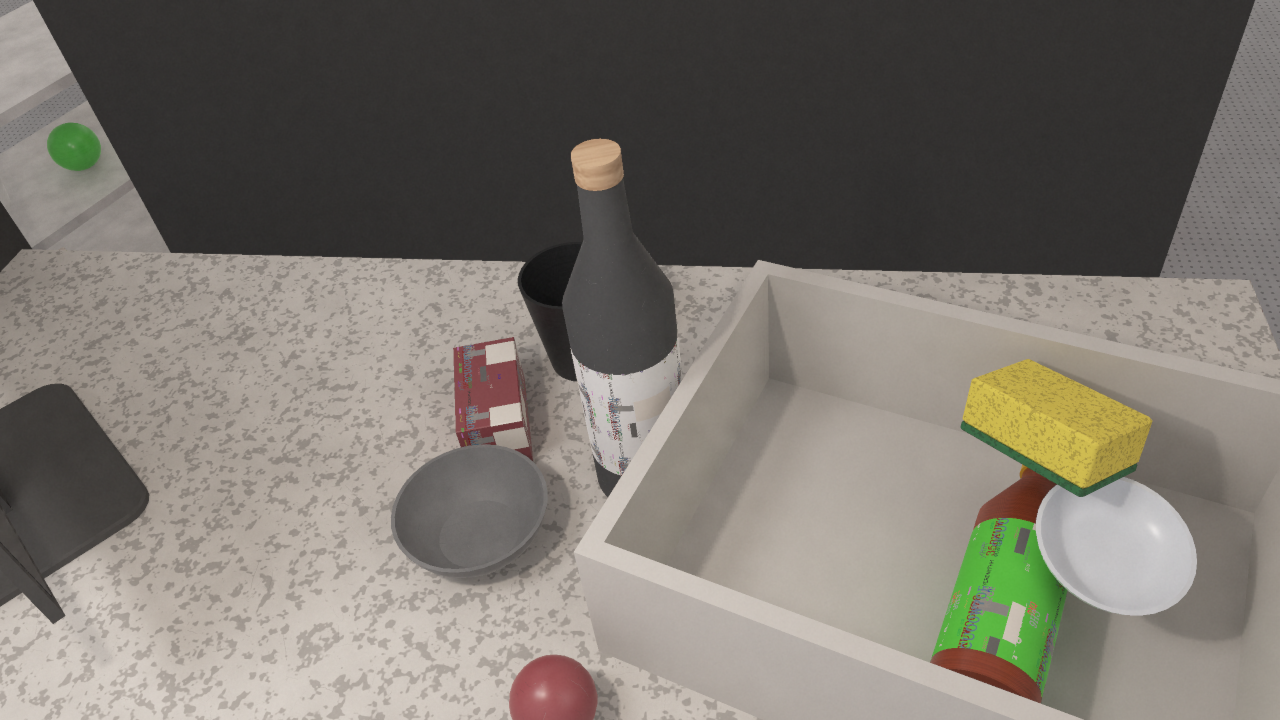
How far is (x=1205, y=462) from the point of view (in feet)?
2.316

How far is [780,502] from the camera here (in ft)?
2.507

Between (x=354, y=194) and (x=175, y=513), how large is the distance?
1.860 ft

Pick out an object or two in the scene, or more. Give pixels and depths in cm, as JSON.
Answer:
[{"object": "ball", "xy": [553, 691], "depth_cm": 61.5}, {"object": "bowl", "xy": [1117, 547], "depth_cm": 64.1}]

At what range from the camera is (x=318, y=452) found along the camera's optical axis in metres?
0.853

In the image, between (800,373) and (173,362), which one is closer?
(800,373)

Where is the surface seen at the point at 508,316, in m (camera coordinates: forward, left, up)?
(0.955, 0.126, 0.042)

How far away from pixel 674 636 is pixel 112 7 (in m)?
0.992

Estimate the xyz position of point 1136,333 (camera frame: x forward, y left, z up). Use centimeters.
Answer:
(85.8, -42.8, 2.3)

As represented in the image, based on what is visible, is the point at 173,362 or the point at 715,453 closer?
the point at 715,453

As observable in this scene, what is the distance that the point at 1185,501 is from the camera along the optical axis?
2.391 ft

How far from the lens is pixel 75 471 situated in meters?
0.852

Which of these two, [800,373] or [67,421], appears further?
[67,421]

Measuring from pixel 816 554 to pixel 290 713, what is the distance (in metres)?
0.385

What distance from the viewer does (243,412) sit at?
898 mm

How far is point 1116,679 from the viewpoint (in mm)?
639

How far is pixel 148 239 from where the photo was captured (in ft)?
5.161

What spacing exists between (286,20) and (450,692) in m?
0.790
